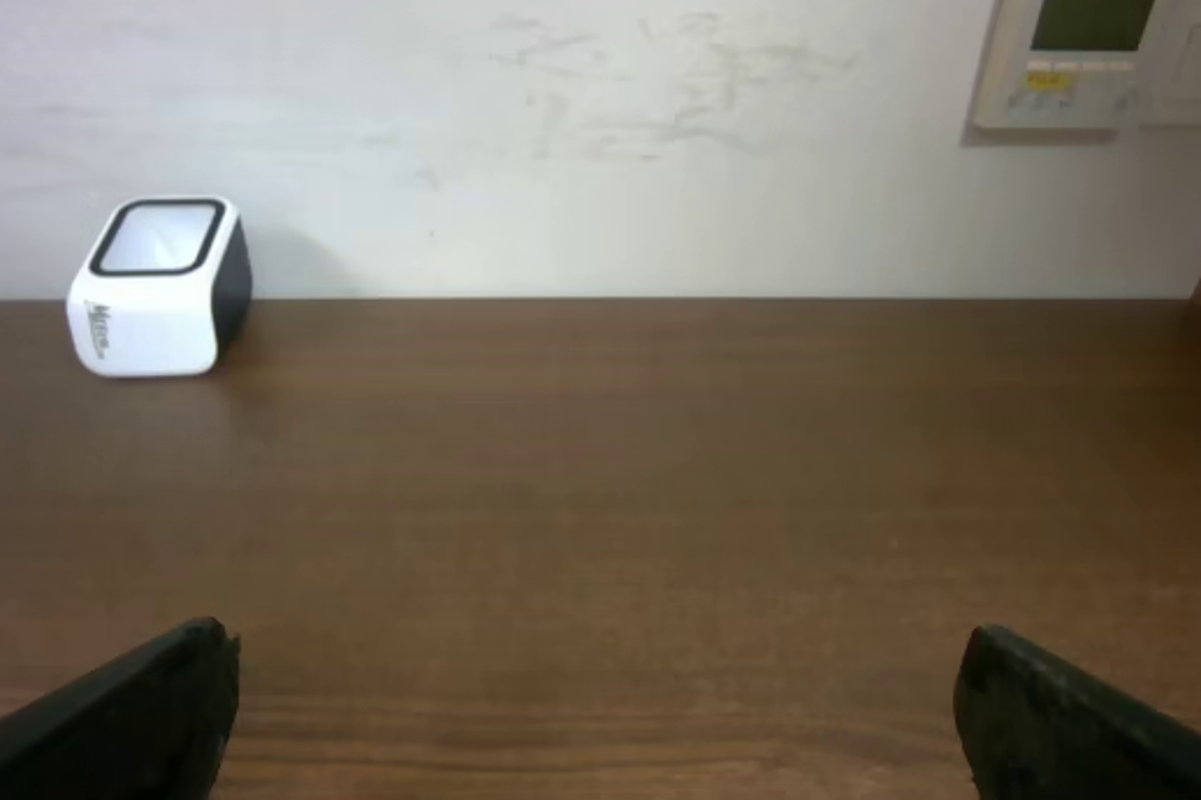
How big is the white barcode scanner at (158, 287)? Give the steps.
Actual size ~ 11.6 cm
Opposite edges: (73, 287), (251, 287)
Apparent size = 251 - 73 = 178 px
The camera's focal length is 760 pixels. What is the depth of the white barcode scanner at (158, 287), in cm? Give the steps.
Distance = focal length * actual size / apparent size = 760 * 11.6 / 178 = 49.5 cm
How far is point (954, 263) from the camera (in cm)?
65.3
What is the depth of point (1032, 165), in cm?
61.4
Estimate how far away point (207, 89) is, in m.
0.549
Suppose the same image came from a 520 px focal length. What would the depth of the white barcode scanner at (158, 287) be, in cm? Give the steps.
Distance = focal length * actual size / apparent size = 520 * 11.6 / 178 = 33.9 cm
